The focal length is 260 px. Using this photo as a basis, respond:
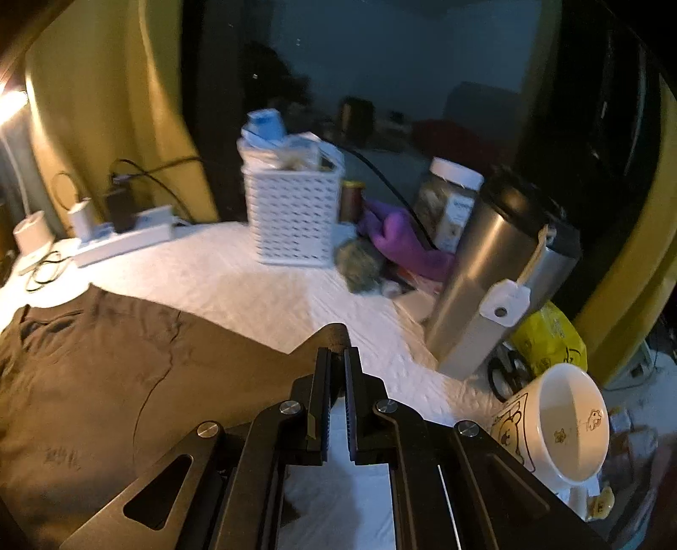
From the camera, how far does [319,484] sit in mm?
142

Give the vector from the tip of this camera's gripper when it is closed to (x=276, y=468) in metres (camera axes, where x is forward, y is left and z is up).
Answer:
(-0.076, 0.016, -0.009)

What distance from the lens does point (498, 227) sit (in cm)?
12.6

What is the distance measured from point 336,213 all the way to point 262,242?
0.284 ft

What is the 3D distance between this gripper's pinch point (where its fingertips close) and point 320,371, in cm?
3.1

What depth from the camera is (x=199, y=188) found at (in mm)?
299

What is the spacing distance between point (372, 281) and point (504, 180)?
0.559 feet

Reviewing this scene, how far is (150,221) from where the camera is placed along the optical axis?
11.78 inches

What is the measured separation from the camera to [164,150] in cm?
24.4

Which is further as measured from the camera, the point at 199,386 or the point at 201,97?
the point at 201,97

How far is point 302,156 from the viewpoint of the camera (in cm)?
20.7

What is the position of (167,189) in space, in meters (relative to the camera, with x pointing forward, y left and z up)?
(0.288, 0.236, 0.139)

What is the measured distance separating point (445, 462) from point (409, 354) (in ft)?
0.555

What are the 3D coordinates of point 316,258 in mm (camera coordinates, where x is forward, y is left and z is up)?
(294, 23, 35)

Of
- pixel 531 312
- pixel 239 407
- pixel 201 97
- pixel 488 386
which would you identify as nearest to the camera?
pixel 531 312

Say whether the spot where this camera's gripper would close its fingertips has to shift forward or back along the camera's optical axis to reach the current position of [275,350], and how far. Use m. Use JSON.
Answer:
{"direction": "forward", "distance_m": 0.079}

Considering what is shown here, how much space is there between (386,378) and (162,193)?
0.386 m

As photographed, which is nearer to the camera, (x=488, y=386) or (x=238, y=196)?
(x=488, y=386)

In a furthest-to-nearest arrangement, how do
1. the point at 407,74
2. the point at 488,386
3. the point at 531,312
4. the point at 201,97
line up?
the point at 407,74 > the point at 201,97 > the point at 488,386 > the point at 531,312

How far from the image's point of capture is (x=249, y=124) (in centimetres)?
20.9

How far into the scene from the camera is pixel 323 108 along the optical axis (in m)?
0.293

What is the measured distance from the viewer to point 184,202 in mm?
313

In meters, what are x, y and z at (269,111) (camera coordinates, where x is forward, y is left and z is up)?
(0.204, 0.065, 0.172)

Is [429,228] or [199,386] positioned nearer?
[199,386]

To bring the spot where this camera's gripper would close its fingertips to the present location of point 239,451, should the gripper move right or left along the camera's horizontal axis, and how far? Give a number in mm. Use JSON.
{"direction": "left", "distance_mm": 30}

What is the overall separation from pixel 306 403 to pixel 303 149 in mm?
193

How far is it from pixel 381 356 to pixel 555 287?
15.5cm
